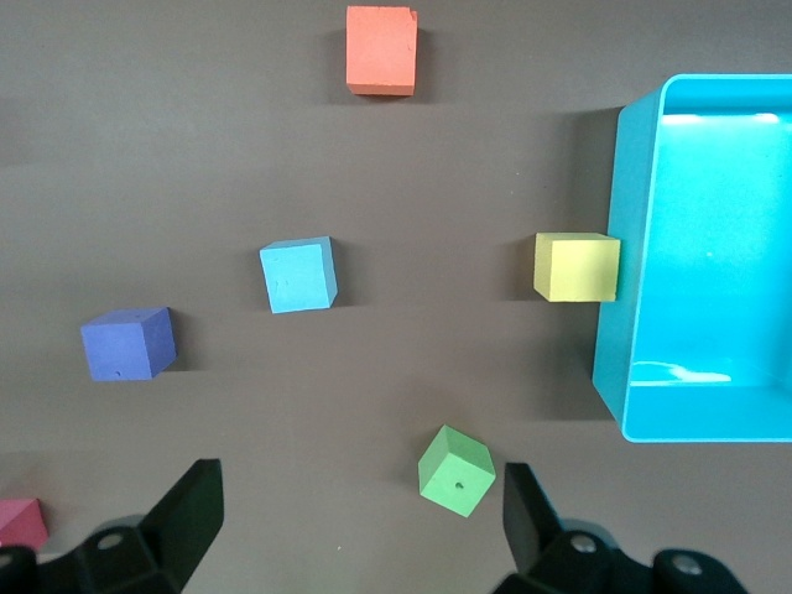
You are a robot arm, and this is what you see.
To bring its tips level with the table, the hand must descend 36.2 centimetres.
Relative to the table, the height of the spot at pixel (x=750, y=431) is 9.4 centimetres.
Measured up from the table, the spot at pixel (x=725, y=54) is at 0.0 centimetres.
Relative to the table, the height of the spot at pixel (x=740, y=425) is 8.3 centimetres.
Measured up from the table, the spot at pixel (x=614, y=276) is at 5.9 centimetres.
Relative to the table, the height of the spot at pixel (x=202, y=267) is 0.0 centimetres.
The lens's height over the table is 50.5 centimetres.
